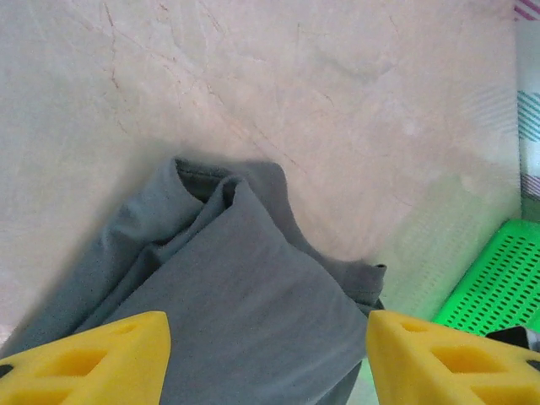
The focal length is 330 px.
Question: Estimate the depth separation of pixel 460,148 relative to pixel 180,163. Report lengths in mm. Reply in plain English.
Answer: The depth of pixel 460,148 exceeds that of pixel 180,163 by 146 mm.

Question: Ranking pixel 251,214 and pixel 14,46 by distance from the camera, which comes out farther? Reply in plain English.
Answer: Ranking pixel 251,214 and pixel 14,46 by depth, the farther comes out as pixel 251,214.

Question: how far away is pixel 180,163 from pixel 348,272
Report lengths in mm. Reply in plain English.
Answer: The distance from pixel 348,272 to pixel 180,163 is 166 mm.

